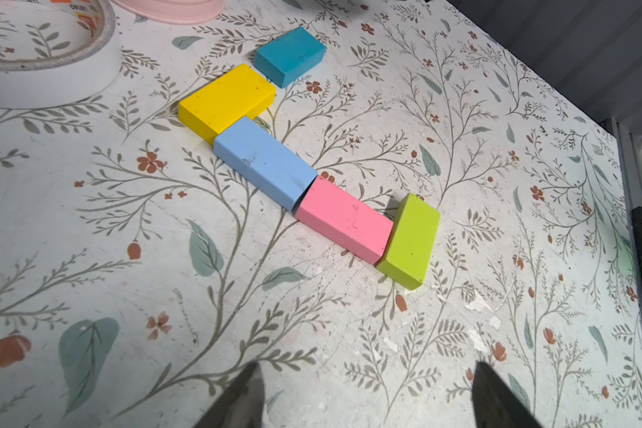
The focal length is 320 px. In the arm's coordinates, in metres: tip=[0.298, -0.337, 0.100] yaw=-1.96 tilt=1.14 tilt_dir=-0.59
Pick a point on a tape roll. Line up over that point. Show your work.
Tape roll: pixel (14, 41)
Where the gripper would land: (299, 404)
Gap right in the picture ≈ -0.191 m
Gap up in the picture ≈ 0.163 m
Picture right, in the arm's axes = (cos(yaw), sin(yaw)) = (cos(-1.96), sin(-1.96)) = (-0.379, -0.925)
Picture up, in the arm's axes = (-sin(yaw), cos(yaw)) = (0.925, -0.379)
Move = gap right * picture right + gap up * picture up = -0.191 * (-0.379, -0.925) + 0.163 * (0.925, -0.379) = (0.223, 0.115) m
Target = tip + move = (0.298, -0.337) + (0.223, 0.115) = (0.521, -0.222) m
Length of the move = sqrt(0.223^2 + 0.115^2) = 0.251 m
Lined up already (within 0.02 m)? 0.251 >= 0.02, so no
